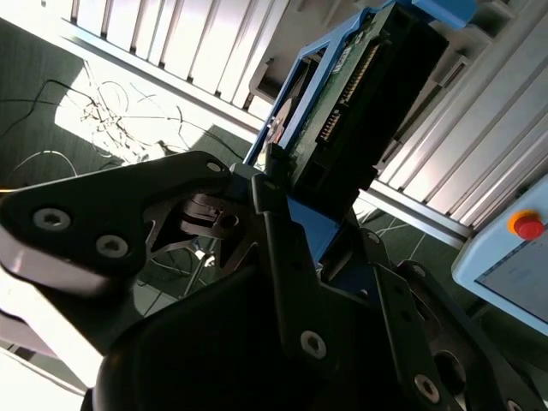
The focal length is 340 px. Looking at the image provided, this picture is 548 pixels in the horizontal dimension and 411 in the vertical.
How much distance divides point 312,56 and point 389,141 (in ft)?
0.382

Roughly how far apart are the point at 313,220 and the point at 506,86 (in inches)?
15.54

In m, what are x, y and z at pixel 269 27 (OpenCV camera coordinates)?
(-0.004, -0.206, 0.395)

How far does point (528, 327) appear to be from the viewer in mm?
1563

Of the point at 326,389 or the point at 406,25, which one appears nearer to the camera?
the point at 326,389

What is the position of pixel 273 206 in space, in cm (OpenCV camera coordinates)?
(0.0, 0.1, 10.6)

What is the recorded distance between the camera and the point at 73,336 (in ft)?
0.208

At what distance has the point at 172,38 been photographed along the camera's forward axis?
416mm

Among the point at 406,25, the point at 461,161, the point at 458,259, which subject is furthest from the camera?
the point at 458,259

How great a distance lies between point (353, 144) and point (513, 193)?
0.439 m

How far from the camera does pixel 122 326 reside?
0.067m

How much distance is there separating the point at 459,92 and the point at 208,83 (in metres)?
0.309

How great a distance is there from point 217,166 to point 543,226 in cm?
46.0

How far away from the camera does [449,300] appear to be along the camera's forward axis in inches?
4.47

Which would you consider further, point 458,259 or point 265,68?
point 458,259

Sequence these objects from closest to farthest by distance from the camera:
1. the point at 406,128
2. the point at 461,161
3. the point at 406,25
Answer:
the point at 406,25
the point at 406,128
the point at 461,161

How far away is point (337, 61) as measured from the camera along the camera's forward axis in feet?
0.499

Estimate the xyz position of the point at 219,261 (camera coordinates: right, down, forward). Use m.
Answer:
(-0.017, 0.019, 0.110)

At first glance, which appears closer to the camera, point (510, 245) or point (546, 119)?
point (546, 119)

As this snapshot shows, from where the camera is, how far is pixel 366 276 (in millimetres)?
105

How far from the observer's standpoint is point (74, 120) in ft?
4.680

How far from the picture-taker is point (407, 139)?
1.408 ft

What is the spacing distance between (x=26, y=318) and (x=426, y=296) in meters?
0.113
